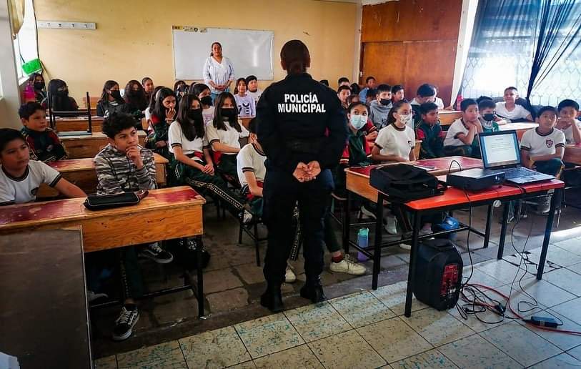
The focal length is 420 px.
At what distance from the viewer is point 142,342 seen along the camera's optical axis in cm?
218

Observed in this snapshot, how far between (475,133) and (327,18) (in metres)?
5.89

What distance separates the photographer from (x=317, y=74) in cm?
967

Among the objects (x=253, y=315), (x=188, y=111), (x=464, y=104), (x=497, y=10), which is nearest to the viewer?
(x=253, y=315)

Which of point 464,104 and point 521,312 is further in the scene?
point 464,104

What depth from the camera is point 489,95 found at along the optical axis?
6953mm

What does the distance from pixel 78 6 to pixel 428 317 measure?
7569 mm

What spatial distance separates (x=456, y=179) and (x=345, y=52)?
773cm

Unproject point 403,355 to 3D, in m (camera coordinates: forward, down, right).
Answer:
(2.12, 0.86, 0.57)

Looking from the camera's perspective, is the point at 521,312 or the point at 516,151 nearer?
the point at 521,312

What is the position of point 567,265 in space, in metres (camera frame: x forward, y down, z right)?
(3.14, 0.61, 2.07)

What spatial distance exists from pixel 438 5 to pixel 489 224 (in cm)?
534

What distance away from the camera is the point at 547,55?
610 cm

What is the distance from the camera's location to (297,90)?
2.23 meters

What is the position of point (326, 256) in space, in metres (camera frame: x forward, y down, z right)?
(3.26, 0.56, 0.28)

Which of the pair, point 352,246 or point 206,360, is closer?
point 206,360

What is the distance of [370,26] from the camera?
9164mm

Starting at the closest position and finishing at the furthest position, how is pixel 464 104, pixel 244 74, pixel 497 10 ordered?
pixel 464 104, pixel 497 10, pixel 244 74

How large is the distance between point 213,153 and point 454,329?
103 inches

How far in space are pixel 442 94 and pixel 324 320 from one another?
617 centimetres

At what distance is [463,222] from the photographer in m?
4.13

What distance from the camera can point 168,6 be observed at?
788 cm

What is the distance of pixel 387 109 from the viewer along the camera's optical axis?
221 inches
